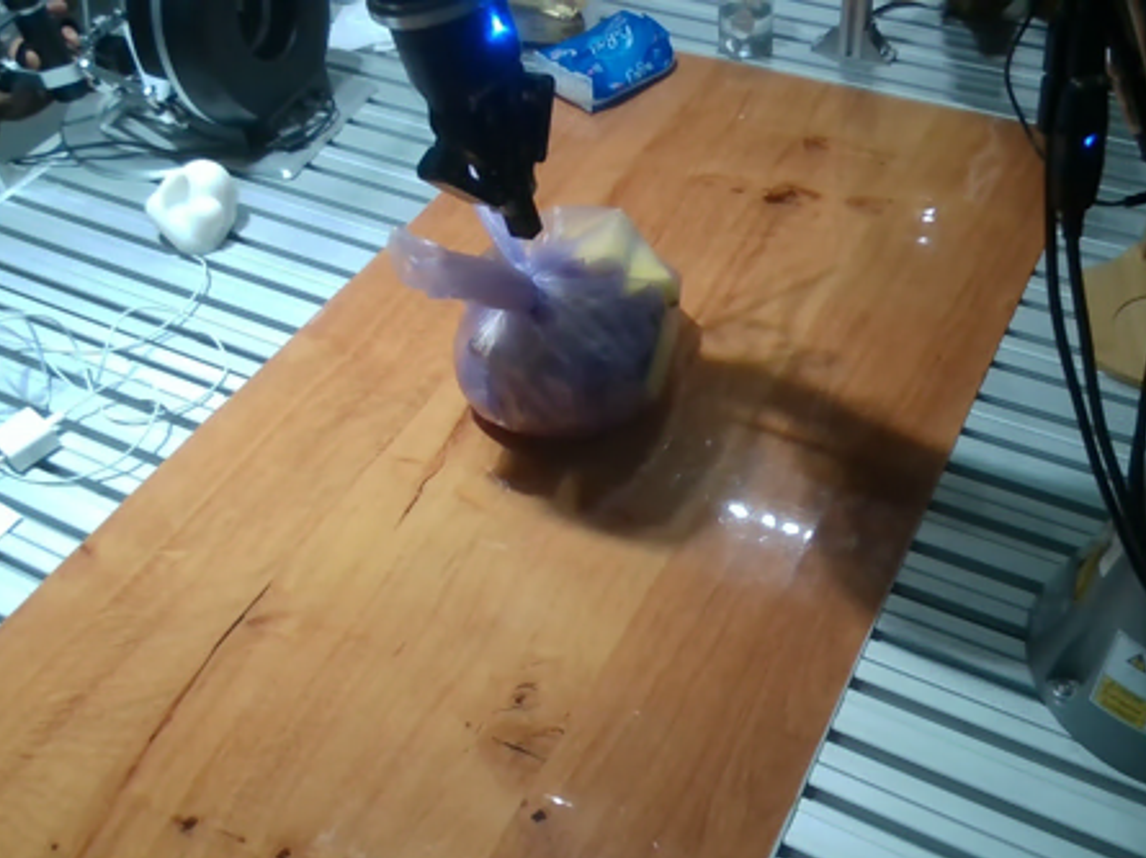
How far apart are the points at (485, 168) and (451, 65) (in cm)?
8.7
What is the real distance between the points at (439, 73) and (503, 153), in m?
0.073
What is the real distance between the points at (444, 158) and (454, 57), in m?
0.065
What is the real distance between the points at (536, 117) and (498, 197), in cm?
6.7
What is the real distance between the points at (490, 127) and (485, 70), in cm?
4.3
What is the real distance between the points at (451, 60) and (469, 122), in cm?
4.7
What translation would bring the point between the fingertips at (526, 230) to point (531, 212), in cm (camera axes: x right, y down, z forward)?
0.5, -1.0, -1.2
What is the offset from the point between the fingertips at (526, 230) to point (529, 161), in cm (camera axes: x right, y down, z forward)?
0.6, -4.1, -3.5
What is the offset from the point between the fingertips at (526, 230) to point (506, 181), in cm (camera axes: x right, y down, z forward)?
-0.8, -2.3, -5.0
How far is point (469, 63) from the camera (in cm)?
72.0
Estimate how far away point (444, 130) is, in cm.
75.2
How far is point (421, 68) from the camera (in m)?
0.727
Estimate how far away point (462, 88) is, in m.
0.730
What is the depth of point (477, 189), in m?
0.774
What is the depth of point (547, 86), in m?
0.809
